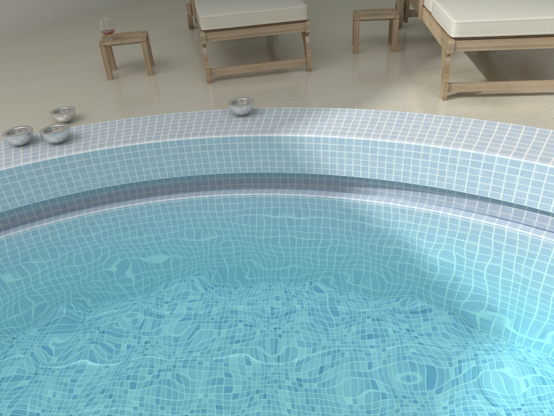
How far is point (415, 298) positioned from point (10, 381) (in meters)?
1.43

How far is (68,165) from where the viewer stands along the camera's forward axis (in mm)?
2255

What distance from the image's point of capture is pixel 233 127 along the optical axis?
7.80 feet

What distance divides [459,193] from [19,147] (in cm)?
212

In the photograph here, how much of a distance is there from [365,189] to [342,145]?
0.32 metres

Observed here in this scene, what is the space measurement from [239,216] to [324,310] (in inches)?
28.9

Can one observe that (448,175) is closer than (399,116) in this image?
Yes

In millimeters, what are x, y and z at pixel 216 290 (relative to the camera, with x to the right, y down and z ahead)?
(-237, 322, 1886)

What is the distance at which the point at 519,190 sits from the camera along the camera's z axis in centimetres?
199

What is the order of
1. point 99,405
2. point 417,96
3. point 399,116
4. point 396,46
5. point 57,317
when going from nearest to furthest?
point 99,405 < point 57,317 < point 399,116 < point 417,96 < point 396,46

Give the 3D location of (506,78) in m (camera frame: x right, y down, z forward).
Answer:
(1.41, -0.79, 2.95)

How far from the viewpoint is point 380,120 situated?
233cm

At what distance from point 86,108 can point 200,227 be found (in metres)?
1.30

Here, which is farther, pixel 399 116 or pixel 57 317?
pixel 399 116

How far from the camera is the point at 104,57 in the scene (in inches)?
131

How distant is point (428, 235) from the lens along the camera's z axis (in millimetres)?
2092

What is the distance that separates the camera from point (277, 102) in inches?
112

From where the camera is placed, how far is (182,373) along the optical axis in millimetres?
1561

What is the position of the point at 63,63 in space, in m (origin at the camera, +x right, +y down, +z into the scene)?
(-1.74, -1.18, 3.90)

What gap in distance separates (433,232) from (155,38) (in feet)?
11.1

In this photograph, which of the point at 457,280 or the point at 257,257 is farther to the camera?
the point at 257,257

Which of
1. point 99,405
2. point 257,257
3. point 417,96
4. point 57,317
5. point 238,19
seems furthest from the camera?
point 238,19

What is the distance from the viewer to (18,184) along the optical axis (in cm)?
221
